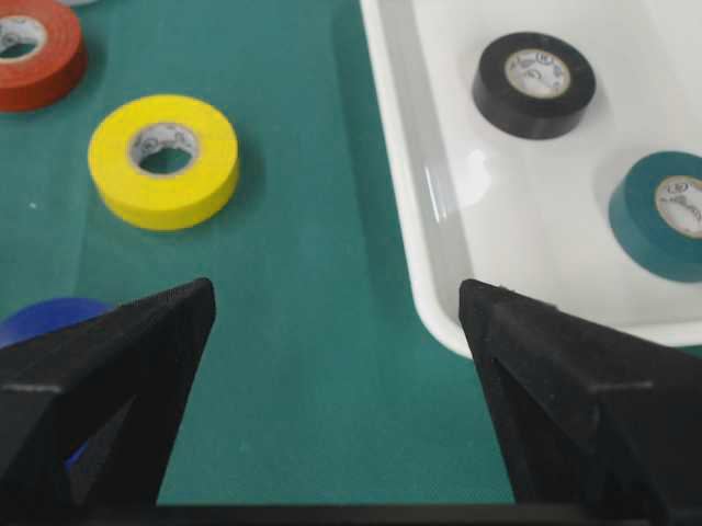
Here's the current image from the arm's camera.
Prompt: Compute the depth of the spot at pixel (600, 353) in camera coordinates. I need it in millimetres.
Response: about 101 millimeters

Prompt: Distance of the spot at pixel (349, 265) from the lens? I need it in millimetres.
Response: about 355 millimeters

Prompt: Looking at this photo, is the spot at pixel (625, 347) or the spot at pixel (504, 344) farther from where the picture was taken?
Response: the spot at pixel (504, 344)

